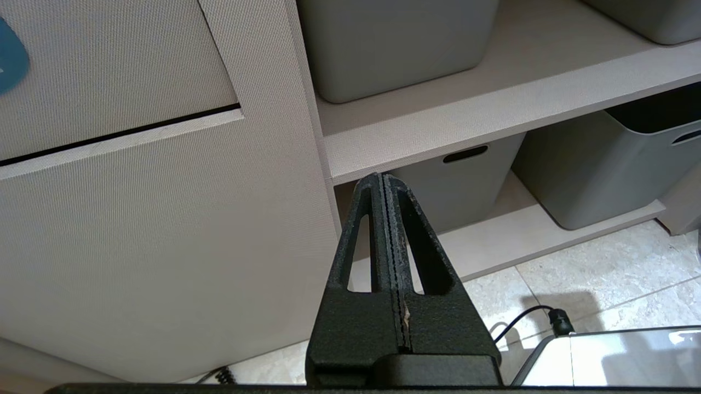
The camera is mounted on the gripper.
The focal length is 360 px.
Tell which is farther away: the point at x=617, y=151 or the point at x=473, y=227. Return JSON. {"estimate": "point at x=473, y=227"}
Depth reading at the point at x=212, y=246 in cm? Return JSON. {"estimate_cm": 39.3}
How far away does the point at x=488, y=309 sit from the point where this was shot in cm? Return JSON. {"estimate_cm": 72.4}
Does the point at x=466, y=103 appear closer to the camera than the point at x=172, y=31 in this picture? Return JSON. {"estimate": false}
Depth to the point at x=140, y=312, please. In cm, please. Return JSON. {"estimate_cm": 45.2}
